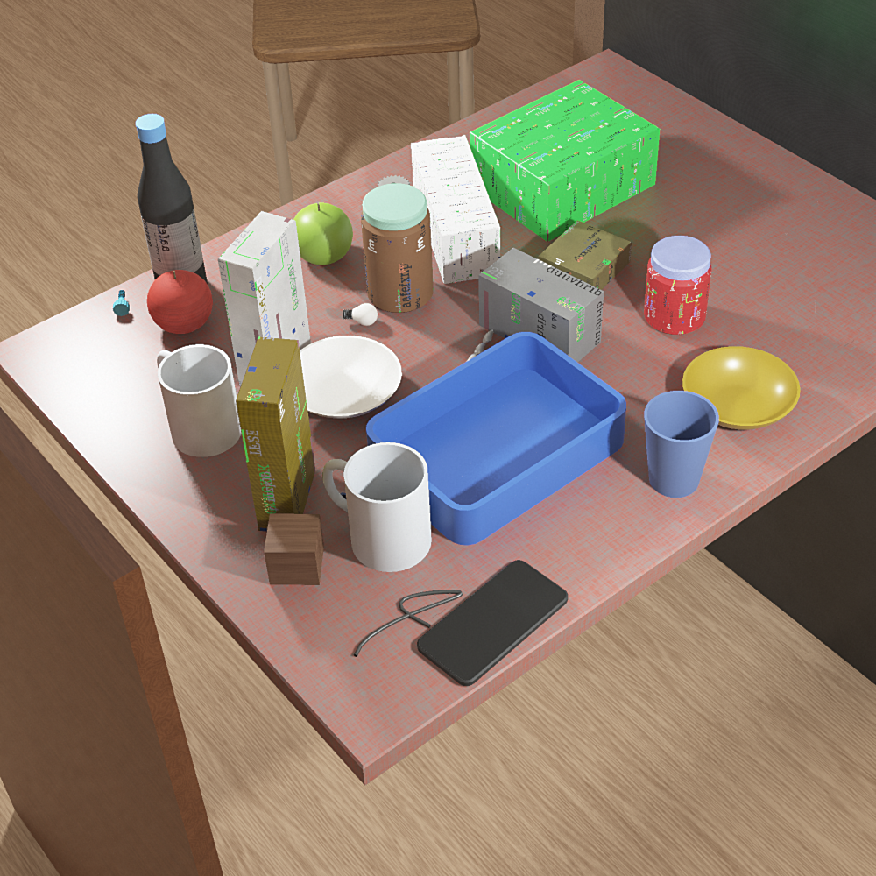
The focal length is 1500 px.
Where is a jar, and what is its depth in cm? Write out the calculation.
Location: (677, 285)
Endpoints: (673, 334), (682, 235)
Size in the image = √((682 - 673)² + (334 - 235)²) = 99 px
True size ≈ 11.0 cm
Distance from the camera = focal length × true size / size in the image = 1500 × 11.0 / 99 = 166.7 cm
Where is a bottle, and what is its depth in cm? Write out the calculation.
Location: (166, 205)
Endpoints: (148, 115), (178, 269)
Size in the image = √((178 - 148)² + (269 - 115)²) = 157 px
True size ≈ 18.4 cm
Distance from the camera = focal length × true size / size in the image = 1500 × 18.4 / 157 = 175.8 cm
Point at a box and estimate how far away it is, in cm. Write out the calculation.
Location: (540, 303)
Endpoints: (478, 278), (600, 337)
Size in the image = √((600 - 478)² + (337 - 278)²) = 136 px
True size ≈ 15.1 cm
Distance from the camera = focal length × true size / size in the image = 1500 × 15.1 / 136 = 166.5 cm
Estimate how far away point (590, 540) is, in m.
1.476
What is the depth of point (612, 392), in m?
1.551
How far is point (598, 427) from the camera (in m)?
1.514
